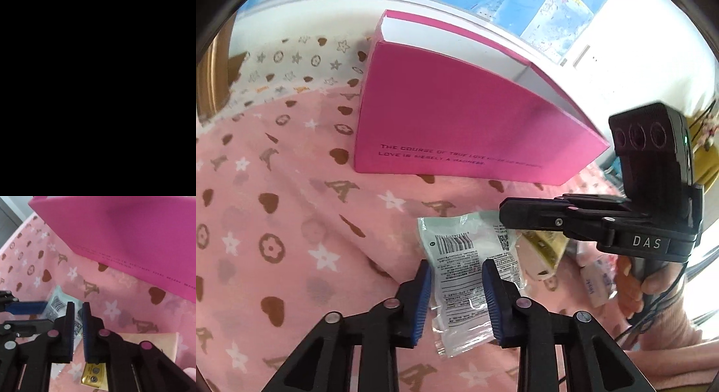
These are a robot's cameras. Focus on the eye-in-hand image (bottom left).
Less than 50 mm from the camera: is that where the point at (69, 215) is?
no
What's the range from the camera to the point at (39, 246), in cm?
24.9 cm
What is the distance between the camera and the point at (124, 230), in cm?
8.0 cm
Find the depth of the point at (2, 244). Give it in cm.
106.1 cm
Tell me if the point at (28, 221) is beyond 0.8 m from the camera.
no
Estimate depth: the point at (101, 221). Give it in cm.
8.5 cm
